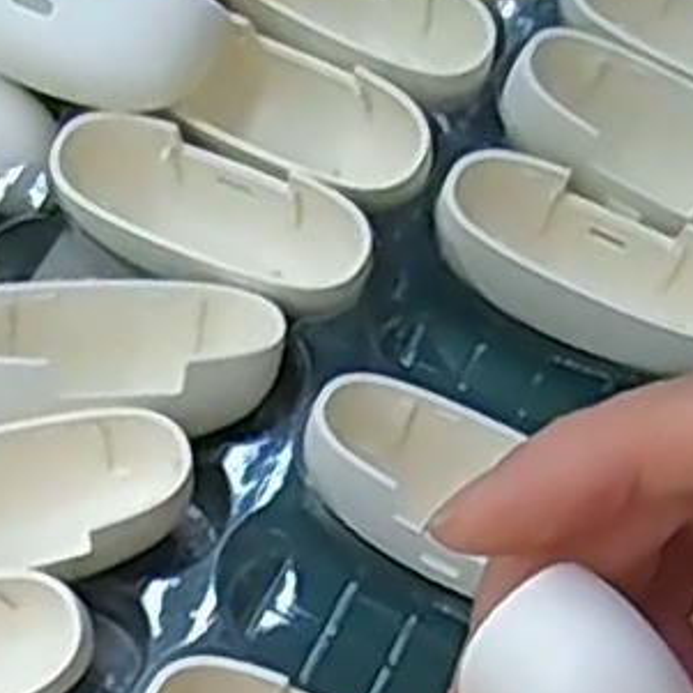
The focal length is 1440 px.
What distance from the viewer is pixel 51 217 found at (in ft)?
1.01

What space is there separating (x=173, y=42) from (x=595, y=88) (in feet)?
0.31

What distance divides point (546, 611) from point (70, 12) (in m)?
0.17

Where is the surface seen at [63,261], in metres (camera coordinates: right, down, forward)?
(-0.061, -0.018, 0.310)

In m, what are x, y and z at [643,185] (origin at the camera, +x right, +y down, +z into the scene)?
(0.067, -0.036, 0.337)

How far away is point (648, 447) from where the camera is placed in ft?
0.59

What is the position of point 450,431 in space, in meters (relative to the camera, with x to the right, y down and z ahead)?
(0.021, 0.017, 0.292)

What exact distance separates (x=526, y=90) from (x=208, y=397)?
97mm

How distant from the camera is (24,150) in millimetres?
310

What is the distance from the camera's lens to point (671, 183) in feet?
1.10

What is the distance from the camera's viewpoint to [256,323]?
295 mm

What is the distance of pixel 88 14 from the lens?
0.29 meters

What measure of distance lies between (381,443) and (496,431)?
0.03m

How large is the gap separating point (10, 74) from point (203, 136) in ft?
0.14

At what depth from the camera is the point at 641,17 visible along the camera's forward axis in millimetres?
346

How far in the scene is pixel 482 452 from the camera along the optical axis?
0.29 metres

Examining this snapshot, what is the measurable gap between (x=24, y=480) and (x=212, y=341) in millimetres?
48

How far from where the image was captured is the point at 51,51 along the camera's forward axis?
0.975ft
